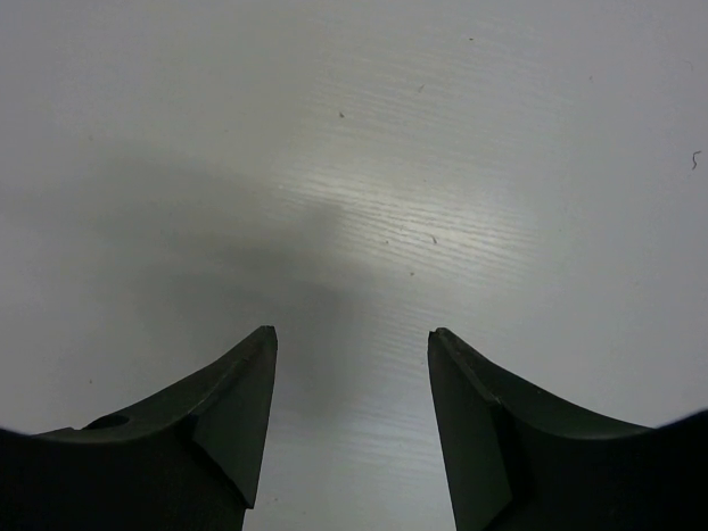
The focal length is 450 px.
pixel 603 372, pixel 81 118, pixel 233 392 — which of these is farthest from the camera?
pixel 603 372

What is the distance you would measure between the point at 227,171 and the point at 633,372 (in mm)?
238

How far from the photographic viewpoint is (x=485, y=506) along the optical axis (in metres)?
0.085

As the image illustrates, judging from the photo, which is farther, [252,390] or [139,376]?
[139,376]

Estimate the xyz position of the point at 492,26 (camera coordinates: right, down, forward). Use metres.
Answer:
(0.068, -0.117, 0.218)

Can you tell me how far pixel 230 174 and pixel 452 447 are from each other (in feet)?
0.525

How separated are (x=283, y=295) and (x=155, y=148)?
9.2 centimetres

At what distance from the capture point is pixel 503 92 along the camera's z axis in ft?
0.727

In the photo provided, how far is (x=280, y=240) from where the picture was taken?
219 millimetres

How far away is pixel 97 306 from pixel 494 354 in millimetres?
200

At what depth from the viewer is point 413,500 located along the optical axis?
236 mm

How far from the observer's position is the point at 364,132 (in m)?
0.218

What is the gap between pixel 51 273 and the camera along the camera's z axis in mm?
212

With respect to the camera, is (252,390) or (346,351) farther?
(346,351)

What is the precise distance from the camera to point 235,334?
22.2 centimetres

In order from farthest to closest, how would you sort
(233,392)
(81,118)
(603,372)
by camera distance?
(603,372) → (81,118) → (233,392)

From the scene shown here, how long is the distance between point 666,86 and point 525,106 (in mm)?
77

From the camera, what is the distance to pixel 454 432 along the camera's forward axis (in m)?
0.111

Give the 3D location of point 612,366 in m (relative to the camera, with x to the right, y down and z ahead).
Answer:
(0.140, 0.055, 0.238)

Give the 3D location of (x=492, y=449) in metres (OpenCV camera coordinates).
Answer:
(0.025, 0.034, 0.081)

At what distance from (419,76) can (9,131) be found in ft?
0.632

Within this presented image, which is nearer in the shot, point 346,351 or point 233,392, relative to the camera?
point 233,392

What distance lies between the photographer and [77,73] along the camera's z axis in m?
0.206
